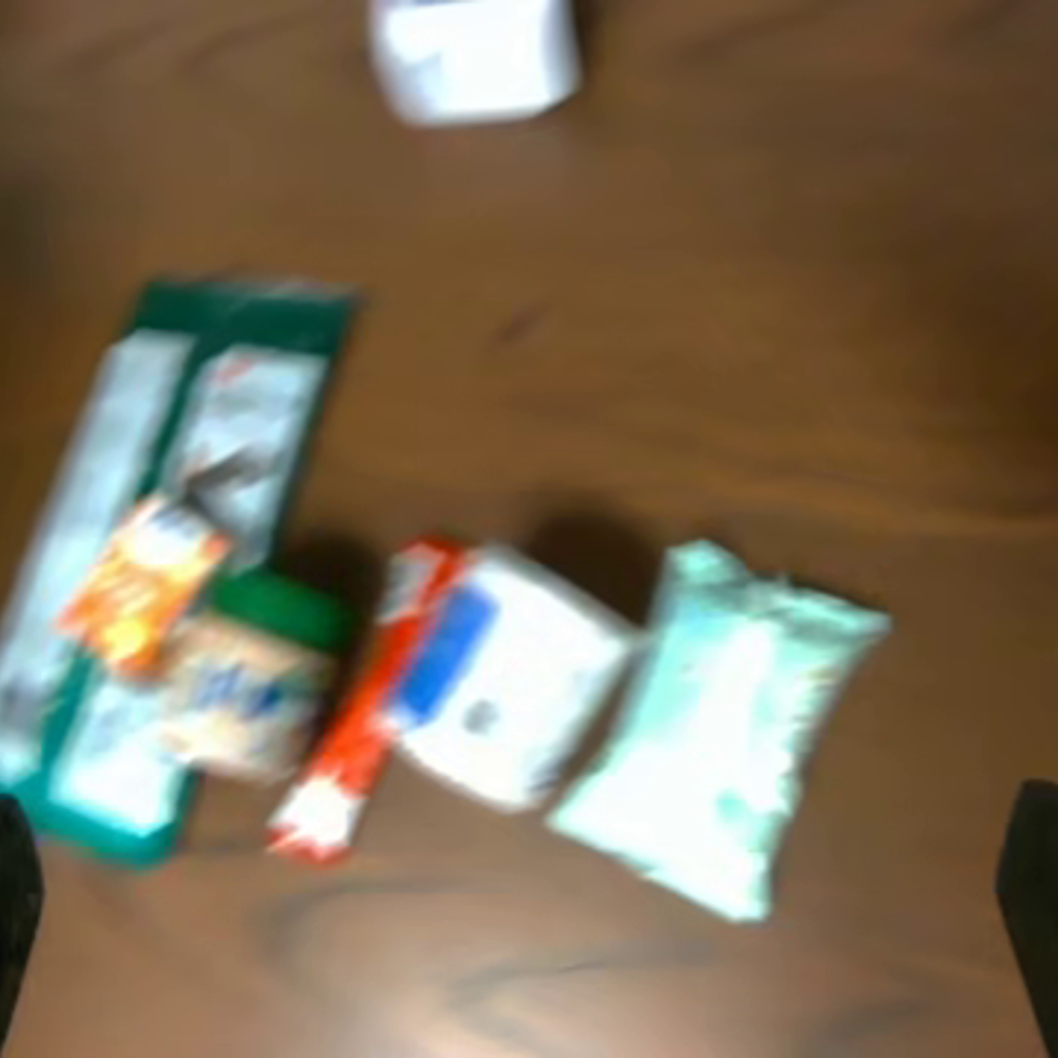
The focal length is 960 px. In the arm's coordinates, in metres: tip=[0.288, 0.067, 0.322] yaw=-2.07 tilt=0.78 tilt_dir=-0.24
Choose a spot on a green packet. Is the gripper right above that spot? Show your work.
Green packet: pixel (683, 803)
Where the gripper would land: (696, 848)
Error right in the image ≈ -0.004 m
Error up in the image ≈ 0.017 m
Image right, in the arm's axes = (cos(yaw), sin(yaw)) = (cos(-2.07), sin(-2.07)) = (-0.479, -0.878)
Image up, in the arm's axes = (-sin(yaw), cos(yaw)) = (0.878, -0.479)
Move = error right × image right + error up × image up = -0.004 × (-0.479, -0.878) + 0.017 × (0.878, -0.479) = (0.017, -0.005) m
Target = tip + move = (0.288, 0.067) + (0.017, -0.005) = (0.305, 0.062) m
Distance to move = √(0.017² + (-0.005)²) = 0.018 m
Lined up (within 0.02 m)? 0.018 < 0.02, so yes
